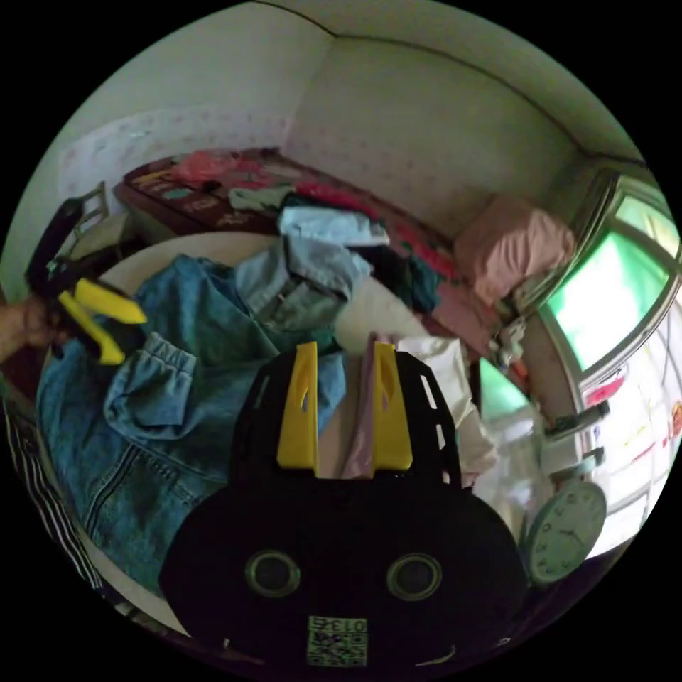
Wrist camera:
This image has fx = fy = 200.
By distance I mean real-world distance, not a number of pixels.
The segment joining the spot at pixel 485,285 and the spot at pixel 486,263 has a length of 6.7 in.
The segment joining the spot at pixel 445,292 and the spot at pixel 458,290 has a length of 7.8 in.
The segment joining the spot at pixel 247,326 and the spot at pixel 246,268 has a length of 6.7 in.
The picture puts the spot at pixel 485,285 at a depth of 47.3 in.
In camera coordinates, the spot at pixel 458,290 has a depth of 44.1 in.
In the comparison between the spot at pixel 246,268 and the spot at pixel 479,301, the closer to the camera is the spot at pixel 246,268.
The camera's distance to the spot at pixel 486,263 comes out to 44.9 in.
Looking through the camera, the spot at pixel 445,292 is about 40.0 in away.
